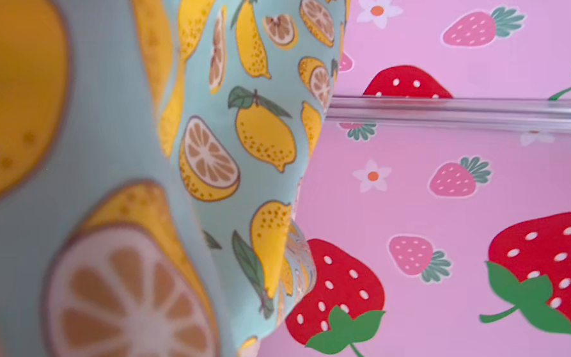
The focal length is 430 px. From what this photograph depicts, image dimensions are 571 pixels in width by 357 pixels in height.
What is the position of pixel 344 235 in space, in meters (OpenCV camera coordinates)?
(0.094, 0.097, 0.790)

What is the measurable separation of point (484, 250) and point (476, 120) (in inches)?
8.45

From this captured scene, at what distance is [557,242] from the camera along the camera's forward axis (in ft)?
2.432

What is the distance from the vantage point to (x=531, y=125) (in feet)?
2.694

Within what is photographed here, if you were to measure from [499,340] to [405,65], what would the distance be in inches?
16.55

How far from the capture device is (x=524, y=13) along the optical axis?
0.675 meters

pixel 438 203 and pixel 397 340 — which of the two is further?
pixel 438 203

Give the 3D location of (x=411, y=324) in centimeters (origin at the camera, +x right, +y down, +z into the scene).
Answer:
(18.7, 21.6, 71.7)

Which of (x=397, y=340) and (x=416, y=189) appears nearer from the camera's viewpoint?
(x=397, y=340)

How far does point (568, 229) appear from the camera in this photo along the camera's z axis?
74.8 centimetres

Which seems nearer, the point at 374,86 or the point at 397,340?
the point at 397,340

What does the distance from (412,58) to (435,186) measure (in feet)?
0.665

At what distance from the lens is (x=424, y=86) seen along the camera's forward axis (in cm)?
82.6

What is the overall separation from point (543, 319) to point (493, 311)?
5.9cm

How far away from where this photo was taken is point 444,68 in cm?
78.5

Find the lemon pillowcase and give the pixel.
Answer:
(137, 215)

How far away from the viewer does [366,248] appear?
0.777 metres

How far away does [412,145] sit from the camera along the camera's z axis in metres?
0.843
